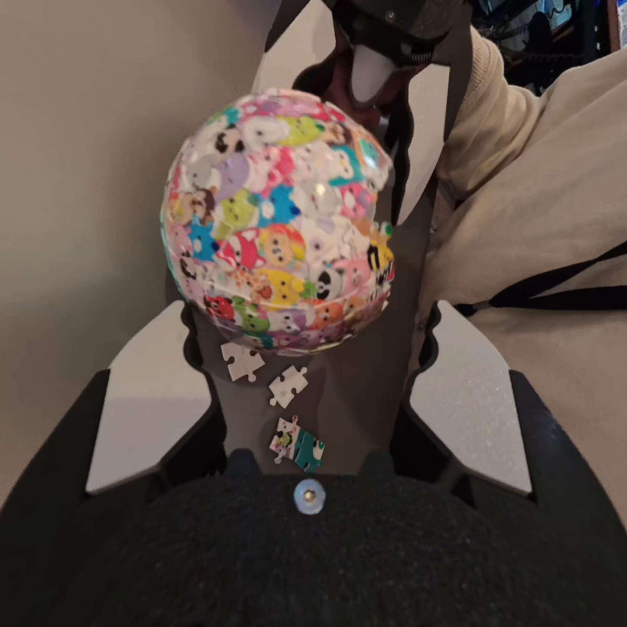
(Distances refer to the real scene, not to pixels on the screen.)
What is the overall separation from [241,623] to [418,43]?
0.25 m

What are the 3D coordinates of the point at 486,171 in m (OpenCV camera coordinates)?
(0.222, -0.182, 0.337)

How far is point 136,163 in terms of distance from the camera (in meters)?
0.16

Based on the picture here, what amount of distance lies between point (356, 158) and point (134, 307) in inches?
5.89

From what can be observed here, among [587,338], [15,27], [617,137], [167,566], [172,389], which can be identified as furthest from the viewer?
[617,137]

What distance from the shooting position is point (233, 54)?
21.0cm

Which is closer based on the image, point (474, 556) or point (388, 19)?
point (474, 556)

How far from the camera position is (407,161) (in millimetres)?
162

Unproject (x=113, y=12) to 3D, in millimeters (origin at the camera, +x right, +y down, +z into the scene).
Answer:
(-123, -185, 162)

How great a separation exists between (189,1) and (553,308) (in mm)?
366

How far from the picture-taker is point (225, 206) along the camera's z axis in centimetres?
8.9

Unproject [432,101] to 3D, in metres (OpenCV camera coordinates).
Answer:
(0.072, -0.128, 0.159)

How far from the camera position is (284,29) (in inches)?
5.83

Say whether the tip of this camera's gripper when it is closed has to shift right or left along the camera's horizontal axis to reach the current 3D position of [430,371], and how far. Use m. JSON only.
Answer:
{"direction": "right", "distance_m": 0.037}

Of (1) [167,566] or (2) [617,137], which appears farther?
(2) [617,137]

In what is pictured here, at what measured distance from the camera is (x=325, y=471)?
244 millimetres

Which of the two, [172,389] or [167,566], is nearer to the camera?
[167,566]

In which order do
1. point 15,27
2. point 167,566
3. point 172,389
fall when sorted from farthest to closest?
1. point 15,27
2. point 172,389
3. point 167,566

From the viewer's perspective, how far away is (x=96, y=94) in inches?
6.06

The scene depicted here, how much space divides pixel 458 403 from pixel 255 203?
0.09 m

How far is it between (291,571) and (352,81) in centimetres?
24.8

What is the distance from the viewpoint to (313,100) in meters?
0.10

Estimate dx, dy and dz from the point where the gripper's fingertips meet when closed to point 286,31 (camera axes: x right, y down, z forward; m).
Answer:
(-0.014, -0.149, 0.005)

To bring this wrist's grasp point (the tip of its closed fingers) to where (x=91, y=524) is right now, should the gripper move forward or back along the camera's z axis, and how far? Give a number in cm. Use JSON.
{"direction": "back", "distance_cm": 9.5}

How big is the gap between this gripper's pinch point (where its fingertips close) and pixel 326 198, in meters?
0.06

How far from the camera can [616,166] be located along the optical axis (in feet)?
0.72

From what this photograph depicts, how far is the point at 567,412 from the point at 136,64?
15.40 inches
